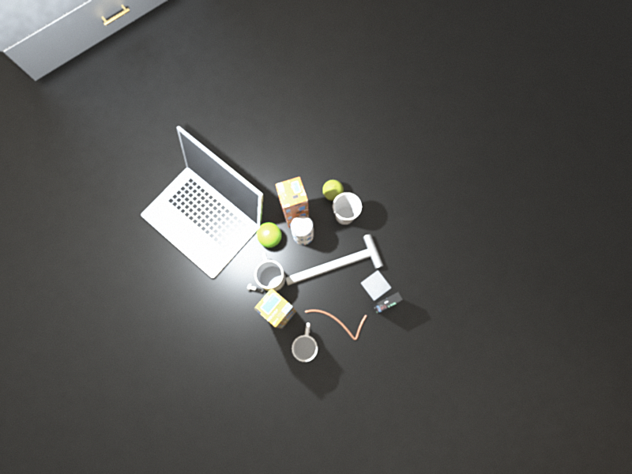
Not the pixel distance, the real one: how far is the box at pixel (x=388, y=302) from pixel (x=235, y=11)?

roughly 126 centimetres

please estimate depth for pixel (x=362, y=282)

It's about 124 centimetres away.

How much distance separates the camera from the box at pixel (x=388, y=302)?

Looks like 114 centimetres.

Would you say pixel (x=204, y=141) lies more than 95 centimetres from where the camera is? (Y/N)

Y

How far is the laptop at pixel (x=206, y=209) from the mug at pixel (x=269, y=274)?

Around 31 centimetres, point to point.

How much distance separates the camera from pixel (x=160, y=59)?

145 centimetres from the camera.

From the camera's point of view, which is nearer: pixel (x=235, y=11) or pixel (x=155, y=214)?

That's pixel (x=155, y=214).

